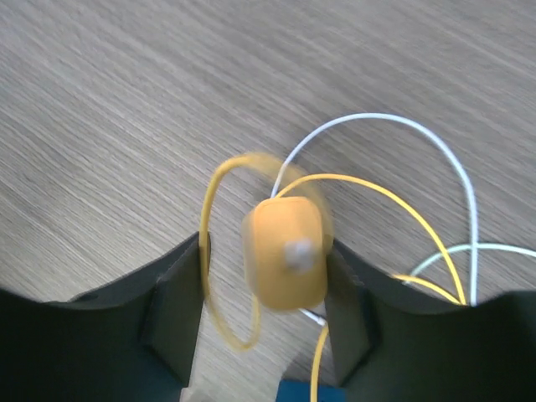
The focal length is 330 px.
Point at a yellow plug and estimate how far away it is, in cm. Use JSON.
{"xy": [281, 230], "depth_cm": 13.3}
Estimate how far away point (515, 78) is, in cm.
19.6
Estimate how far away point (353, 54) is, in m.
0.210
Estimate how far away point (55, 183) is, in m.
0.244
